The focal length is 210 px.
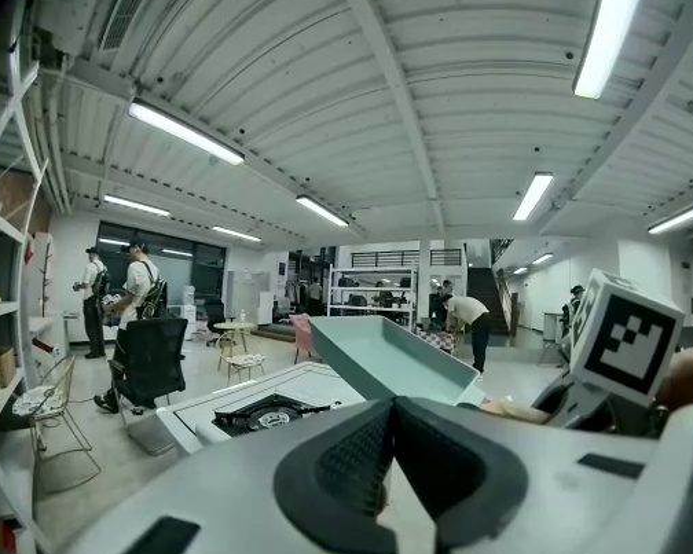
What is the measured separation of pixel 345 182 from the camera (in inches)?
118.19

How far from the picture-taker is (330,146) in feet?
7.420

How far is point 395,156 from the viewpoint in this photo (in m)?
2.290

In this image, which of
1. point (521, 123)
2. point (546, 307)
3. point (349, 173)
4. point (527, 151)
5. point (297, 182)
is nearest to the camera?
point (521, 123)

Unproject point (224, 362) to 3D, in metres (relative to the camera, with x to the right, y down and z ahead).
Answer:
(-2.140, 1.404, 3.256)

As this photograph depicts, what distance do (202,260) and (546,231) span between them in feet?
26.109

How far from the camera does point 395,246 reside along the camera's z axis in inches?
189.34

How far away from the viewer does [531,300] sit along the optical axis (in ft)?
13.370

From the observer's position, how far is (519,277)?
424.1 cm

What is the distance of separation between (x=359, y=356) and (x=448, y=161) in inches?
106.58

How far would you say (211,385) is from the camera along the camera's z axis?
2.324 m

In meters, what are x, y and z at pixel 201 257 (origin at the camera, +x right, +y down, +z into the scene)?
(-3.738, -0.543, 5.007)

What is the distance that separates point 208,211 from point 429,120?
4045mm

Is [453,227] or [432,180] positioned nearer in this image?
[432,180]

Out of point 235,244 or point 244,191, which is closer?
point 244,191

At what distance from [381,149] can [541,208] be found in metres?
2.866

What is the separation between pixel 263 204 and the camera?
381.0cm

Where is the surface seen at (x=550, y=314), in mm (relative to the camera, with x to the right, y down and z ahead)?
(4850, 805, 3465)

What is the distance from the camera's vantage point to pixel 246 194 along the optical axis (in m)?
3.463

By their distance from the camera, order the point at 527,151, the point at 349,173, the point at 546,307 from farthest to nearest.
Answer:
the point at 546,307 > the point at 349,173 > the point at 527,151

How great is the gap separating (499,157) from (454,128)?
0.723 meters

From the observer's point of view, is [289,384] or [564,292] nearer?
[289,384]

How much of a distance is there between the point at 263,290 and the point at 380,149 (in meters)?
4.384
